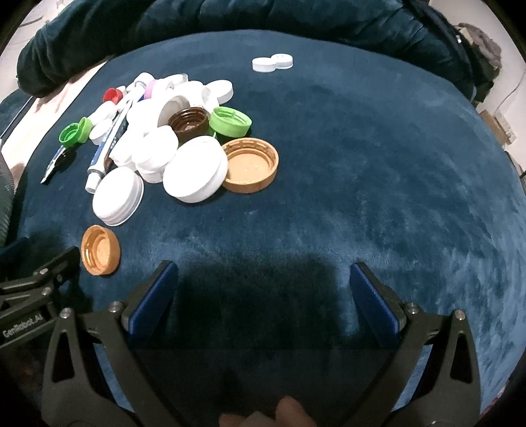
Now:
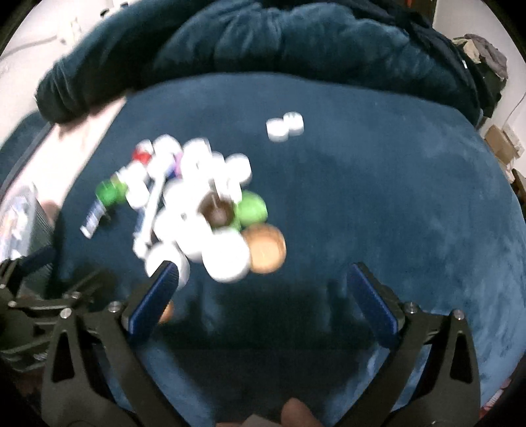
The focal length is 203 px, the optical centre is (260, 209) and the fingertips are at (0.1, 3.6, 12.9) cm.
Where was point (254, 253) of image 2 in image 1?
[235, 169]
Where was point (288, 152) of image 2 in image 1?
[275, 79]
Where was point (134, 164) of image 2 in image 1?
[104, 104]
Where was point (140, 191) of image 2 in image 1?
[104, 127]
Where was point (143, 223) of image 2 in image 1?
[100, 153]
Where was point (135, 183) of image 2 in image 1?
[101, 121]
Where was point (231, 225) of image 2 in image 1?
[205, 135]
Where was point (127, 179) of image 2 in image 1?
[94, 119]
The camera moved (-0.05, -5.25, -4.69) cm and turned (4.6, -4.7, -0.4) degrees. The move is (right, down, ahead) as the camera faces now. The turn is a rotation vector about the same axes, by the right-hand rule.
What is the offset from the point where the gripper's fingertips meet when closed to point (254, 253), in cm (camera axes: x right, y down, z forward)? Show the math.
Same point in image 1: (235, 169)
Lens distortion: small
Corrected for the turn = (235, 169) rotated by (-4.6, 4.7, 0.4) degrees = (252, 186)
Disparity in y = 186 - 253 = -67 px
Pixels from centre = 186 - 209 = -23 px
Depth = (focal length * move down - pixels from centre * move ahead) / disparity = (203 * (-5.25) - (-23) * (-4.69)) / (-67) = (-1065.75 - 107.87) / (-67) = -1173.62 / (-67) = 17.5 cm
Right of the camera = (x - centre x) * depth / focal length = (254 - 260) * 17.5 / 203 = -0.5 cm
Down from the camera = (y - centre y) * depth / focal length = (253 - 209) * 17.5 / 203 = 3.8 cm
From the fingertips = (right, down, depth) - fingertips = (-0.5, 3.8, 17.5) - (0.1, 3.6, 12.9) = (-0.6, 0.2, 4.6) cm
Between the fingers? no
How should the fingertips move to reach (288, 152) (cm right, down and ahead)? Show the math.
Same point in image 1: (275, 79)
Lens distortion: too large to triangulate
Depth ~ 24.6 cm
Right of the camera ~ 3.6 cm
Down from the camera ~ -7.2 cm
From the fingertips = (right, down, depth) - fingertips = (3.6, -7.2, 24.6) - (0.1, 3.6, 12.9) = (3.5, -10.8, 11.7) cm
Between the fingers? no
